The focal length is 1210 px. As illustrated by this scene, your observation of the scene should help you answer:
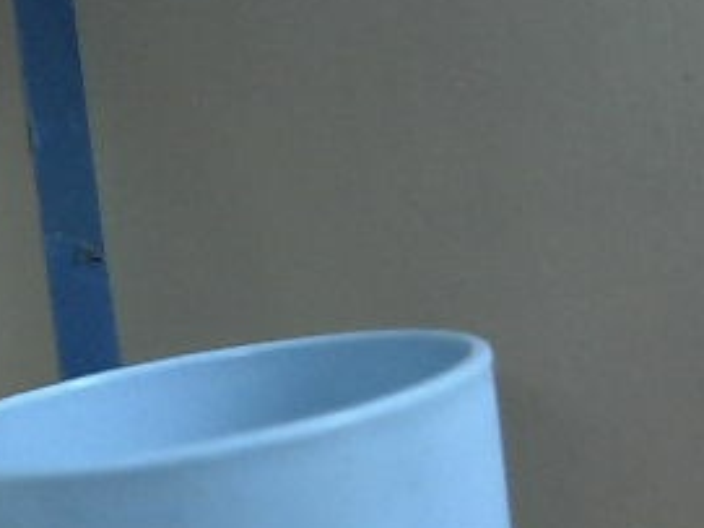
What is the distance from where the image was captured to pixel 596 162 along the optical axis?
0.703 feet

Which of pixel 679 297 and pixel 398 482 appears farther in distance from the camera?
pixel 679 297

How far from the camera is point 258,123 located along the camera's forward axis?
0.204 metres

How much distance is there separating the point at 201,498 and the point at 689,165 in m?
0.125

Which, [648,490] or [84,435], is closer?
[84,435]

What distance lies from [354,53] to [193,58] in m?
0.027

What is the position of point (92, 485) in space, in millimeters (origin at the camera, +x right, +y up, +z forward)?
(-27, -23, 124)

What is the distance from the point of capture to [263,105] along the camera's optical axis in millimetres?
204

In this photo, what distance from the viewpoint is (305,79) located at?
0.675 feet

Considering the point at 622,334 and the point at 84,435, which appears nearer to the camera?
the point at 84,435

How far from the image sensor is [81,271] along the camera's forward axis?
0.647ft

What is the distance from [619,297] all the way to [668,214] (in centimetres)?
1.7

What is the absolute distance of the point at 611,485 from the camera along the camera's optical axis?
0.212m

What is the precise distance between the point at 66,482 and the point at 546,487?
10.7cm

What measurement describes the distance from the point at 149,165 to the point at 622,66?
0.082 metres

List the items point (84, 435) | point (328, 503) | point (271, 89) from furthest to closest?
point (271, 89), point (84, 435), point (328, 503)

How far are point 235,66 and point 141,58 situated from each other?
0.052 ft

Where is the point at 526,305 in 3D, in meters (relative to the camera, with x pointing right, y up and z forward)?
(0.029, -0.007, 0.211)

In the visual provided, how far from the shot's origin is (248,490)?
0.126 metres

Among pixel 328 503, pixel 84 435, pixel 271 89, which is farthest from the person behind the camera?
pixel 271 89

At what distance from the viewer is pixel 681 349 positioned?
0.707 feet

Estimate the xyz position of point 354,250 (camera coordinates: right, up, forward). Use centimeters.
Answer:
(0.0, 0.2, 20.6)

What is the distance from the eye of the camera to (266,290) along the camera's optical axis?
203 mm
